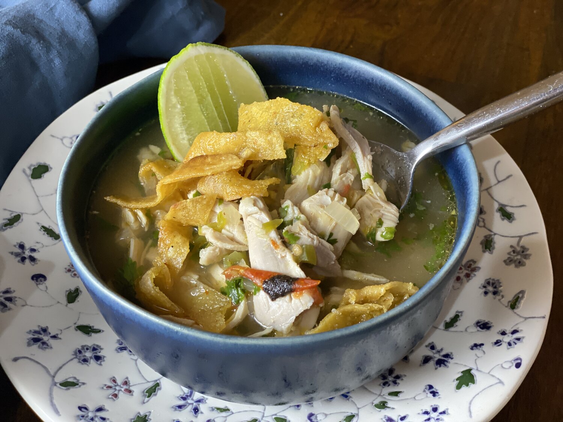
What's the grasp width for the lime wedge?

To grasp the lime wedge, the gripper must open about 4.0 cm.

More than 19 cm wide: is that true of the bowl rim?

No.

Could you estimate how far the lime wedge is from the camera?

The distance from the camera to the lime wedge is 36.2 cm.

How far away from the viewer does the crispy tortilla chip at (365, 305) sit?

In camera coordinates, the crispy tortilla chip at (365, 305) has a depth of 29.4 cm.

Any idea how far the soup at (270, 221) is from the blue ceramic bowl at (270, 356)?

In the real scene, the soup at (270, 221) and the blue ceramic bowl at (270, 356) are separated by 6.3 cm, point to point.

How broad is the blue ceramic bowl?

The physical width of the blue ceramic bowl comes out to 13.8 cm.

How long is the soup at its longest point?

Measured end to end, the soup is approximately 14.2 cm.

